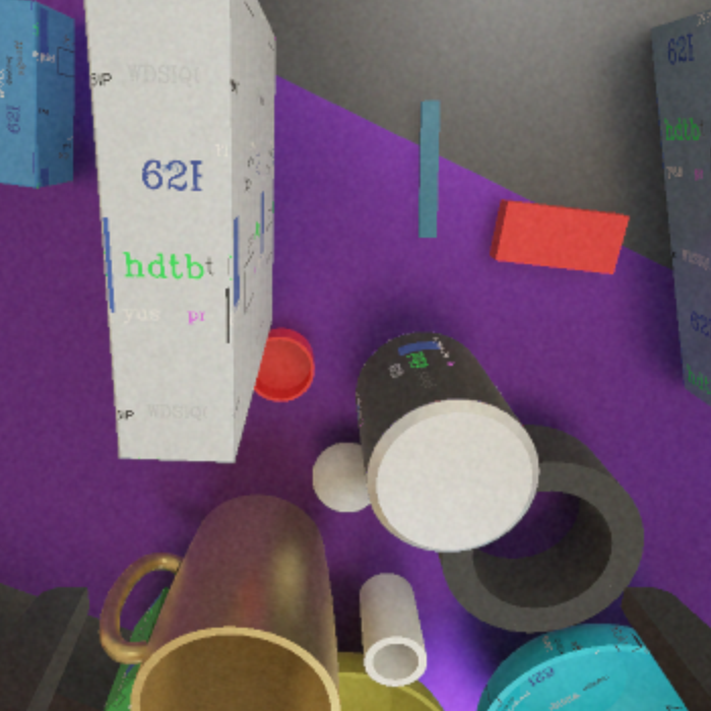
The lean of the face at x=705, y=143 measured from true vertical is 0 deg.
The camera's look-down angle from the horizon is 72 deg.
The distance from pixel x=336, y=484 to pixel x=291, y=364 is 7 centimeters.
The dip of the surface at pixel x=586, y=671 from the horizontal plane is 0 deg.
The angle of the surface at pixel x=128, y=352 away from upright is 90 deg.
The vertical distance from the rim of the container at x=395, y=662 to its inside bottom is 6 centimeters.
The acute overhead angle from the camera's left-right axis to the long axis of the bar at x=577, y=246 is 8 deg.
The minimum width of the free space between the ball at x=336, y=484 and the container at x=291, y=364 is 4 centimeters.
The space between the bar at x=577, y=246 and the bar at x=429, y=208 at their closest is 3 centimeters.
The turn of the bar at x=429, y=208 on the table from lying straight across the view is 89 deg.
